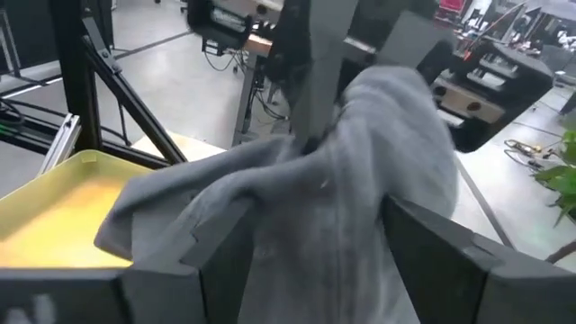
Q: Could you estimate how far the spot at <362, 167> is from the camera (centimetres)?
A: 9.8 cm
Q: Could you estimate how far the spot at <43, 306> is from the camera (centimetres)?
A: 3.5 cm
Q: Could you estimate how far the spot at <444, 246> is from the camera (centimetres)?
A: 7.0 cm
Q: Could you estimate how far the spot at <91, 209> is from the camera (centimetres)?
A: 45.1 cm
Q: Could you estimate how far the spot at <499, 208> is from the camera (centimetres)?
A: 239.4 cm
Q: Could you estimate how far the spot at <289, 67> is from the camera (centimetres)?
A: 15.9 cm
